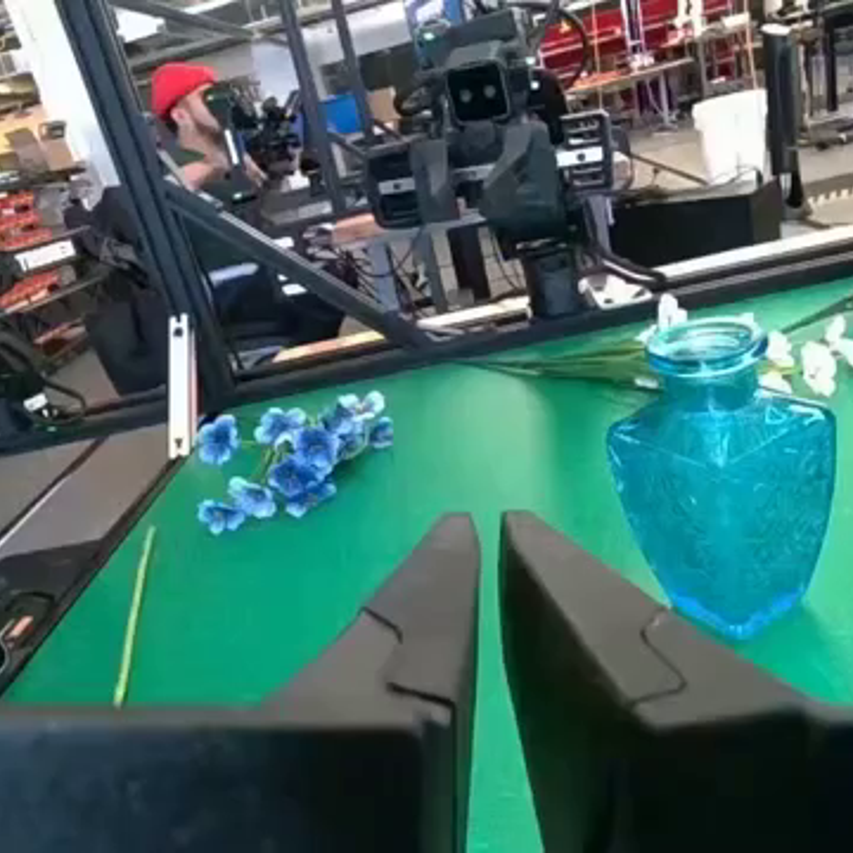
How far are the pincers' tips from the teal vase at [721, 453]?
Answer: Around 0.197 m.
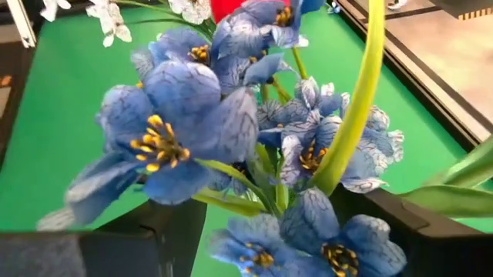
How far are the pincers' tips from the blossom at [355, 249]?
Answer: Around 0.047 m.
